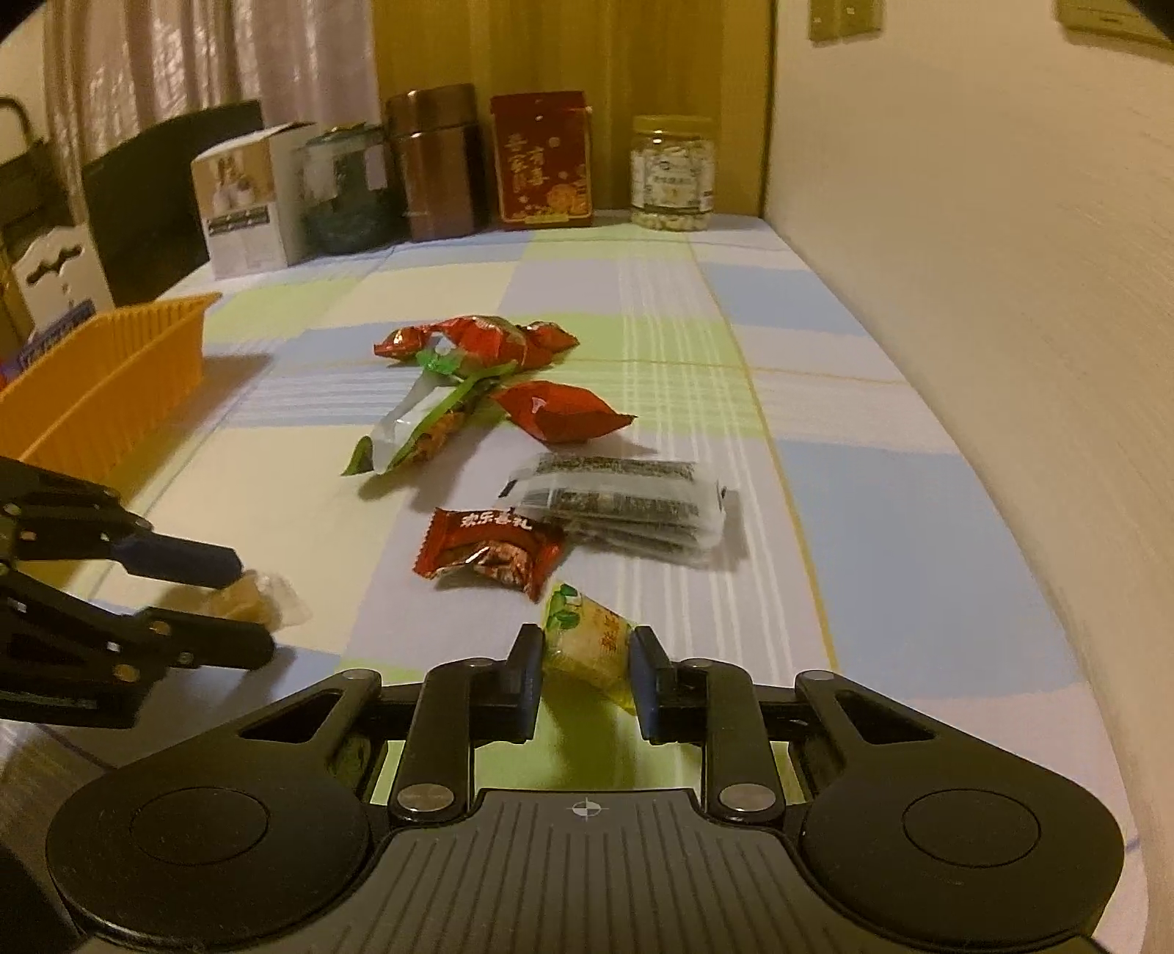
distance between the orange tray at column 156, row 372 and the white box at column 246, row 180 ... 374 millimeters
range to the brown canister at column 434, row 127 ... 501 millimeters
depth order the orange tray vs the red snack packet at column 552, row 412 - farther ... the orange tray
